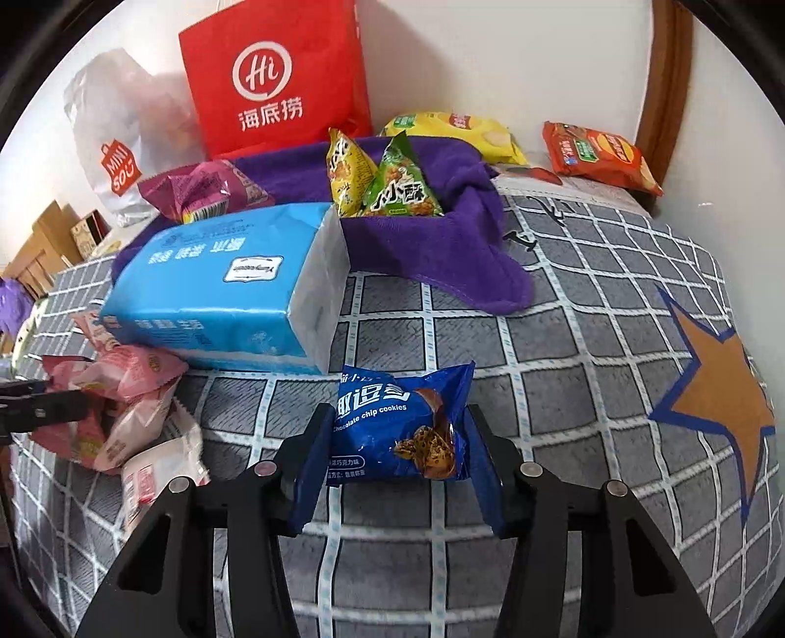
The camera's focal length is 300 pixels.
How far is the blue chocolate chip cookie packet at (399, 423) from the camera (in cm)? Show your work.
True size ~ 4.8 cm
Edge pixels: (333, 426), (460, 421)
Apparent size = sqrt((460 - 333)**2 + (426 - 421)**2) = 127 px
Distance from the camera = focal length * true size / apparent size = 300 * 4.8 / 127 = 11.3 cm
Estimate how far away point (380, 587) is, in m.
0.085
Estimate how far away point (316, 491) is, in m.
0.083
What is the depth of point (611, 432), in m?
0.118
